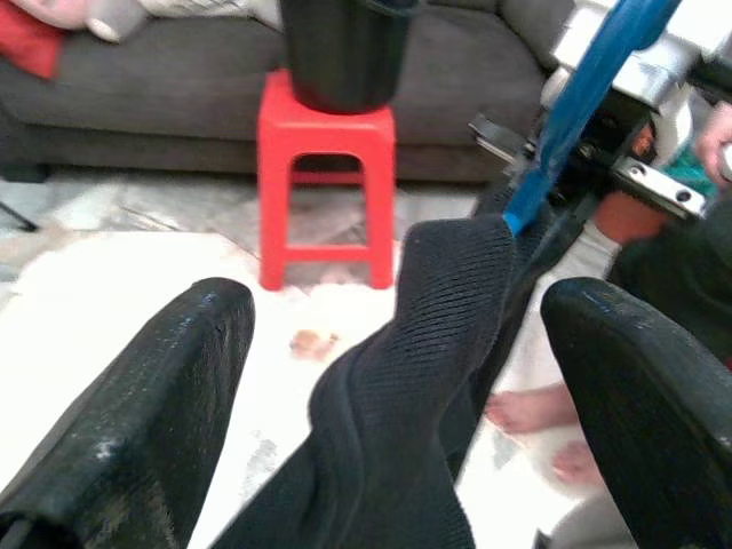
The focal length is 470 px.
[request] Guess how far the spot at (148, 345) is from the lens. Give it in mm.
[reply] That's 68 mm.
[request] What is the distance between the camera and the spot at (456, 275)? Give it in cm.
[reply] That's 10 cm.
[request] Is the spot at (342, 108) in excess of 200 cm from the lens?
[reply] no
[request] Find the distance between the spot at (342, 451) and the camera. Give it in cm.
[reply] Estimated at 8 cm.
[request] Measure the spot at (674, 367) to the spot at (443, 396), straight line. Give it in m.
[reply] My estimate is 0.04 m.
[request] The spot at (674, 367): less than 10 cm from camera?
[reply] yes
